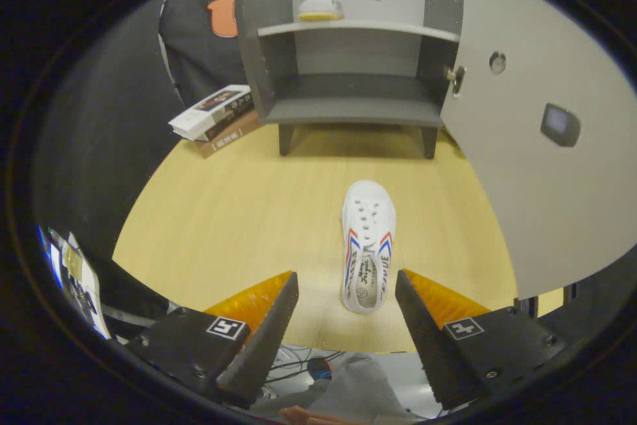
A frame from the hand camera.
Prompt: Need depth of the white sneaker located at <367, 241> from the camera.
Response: 11.2 inches.

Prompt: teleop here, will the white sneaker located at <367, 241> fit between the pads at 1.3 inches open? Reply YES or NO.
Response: NO.

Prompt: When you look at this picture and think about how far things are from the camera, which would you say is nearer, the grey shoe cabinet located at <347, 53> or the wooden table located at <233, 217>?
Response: The wooden table.

